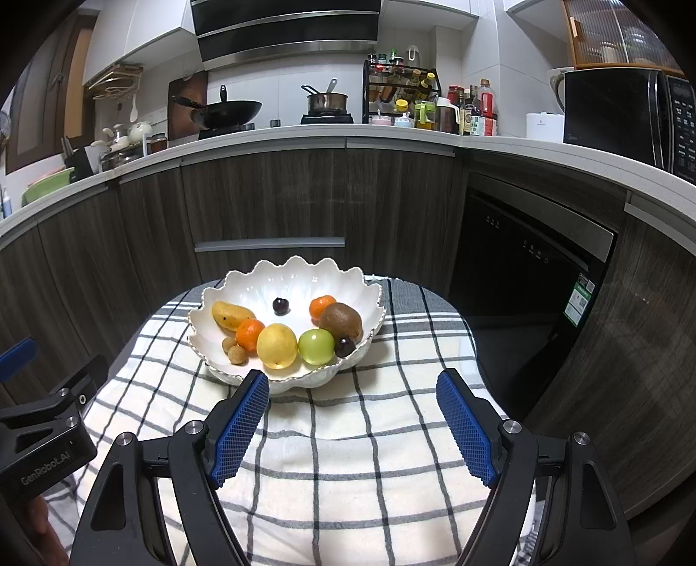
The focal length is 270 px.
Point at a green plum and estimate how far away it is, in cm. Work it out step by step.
Position in the image: (315, 345)
Edges: (298, 345), (333, 348)
Size in the image = sqrt((333 - 298)^2 + (348 - 345)^2) = 35 px
Physical size: about 4.5 cm
Distance = focal length * physical size / size in the image = 270 * 4.5 / 35 = 34.7 cm
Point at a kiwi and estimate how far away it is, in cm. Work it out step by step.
Position in the image: (339, 319)
Edges: (322, 312), (361, 332)
Size in the image = sqrt((361 - 322)^2 + (332 - 312)^2) = 44 px
Physical size: about 6.0 cm
Distance = focal length * physical size / size in the image = 270 * 6.0 / 44 = 36.8 cm
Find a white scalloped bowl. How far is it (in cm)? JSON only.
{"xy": [298, 281], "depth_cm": 47.4}
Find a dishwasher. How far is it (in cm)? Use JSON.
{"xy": [530, 264], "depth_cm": 47.9}
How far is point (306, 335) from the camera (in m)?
0.33
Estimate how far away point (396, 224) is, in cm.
87.9
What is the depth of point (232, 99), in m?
1.01
